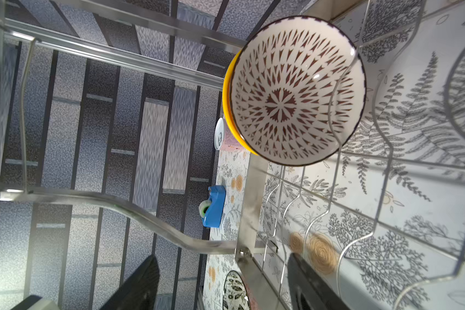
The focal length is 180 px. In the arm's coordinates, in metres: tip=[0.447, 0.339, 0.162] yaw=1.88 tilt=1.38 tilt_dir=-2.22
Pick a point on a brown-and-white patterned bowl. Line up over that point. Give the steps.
Brown-and-white patterned bowl: pixel (292, 62)
Where the gripper would land: (409, 264)
Offset right in the image ≈ 0.010 m (as if seen from straight overhead; perspective puts the point's pixel left of the landing spot)
Offset up in the image ≈ 0.165 m
Image right, in the arm's axes = (cos(yaw), sin(yaw)) = (cos(1.88), sin(1.88)) = (-0.304, 0.953)
Image up, in the arm's axes = (-sin(yaw), cos(yaw)) = (-0.953, -0.304)
Move = offset right · image right + offset up · image up = 0.010 · (-0.304, 0.953) + 0.165 · (-0.953, -0.304) = (-0.160, -0.041) m
New position = tip + move = (0.447, 0.339) + (-0.160, -0.041) = (0.287, 0.298) m
Distance to move = √((-0.160)² + (-0.041)²) = 0.165 m
Lined up before the move (within 0.02 m)? 0.165 ≥ 0.02, so no
